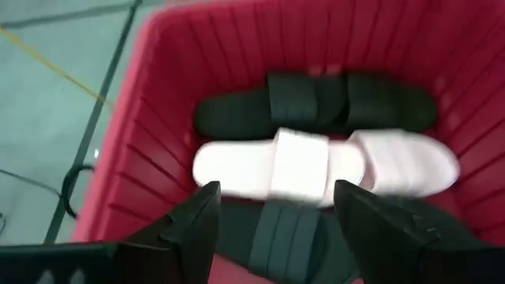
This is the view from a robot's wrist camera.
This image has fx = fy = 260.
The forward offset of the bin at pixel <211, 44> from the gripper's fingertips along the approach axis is 32.4 cm.
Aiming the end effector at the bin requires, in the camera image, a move up.
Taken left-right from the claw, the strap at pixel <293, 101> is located 4.7 cm right.
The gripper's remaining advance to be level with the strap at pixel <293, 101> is 28.2 cm.
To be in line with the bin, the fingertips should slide 7.8 cm left.
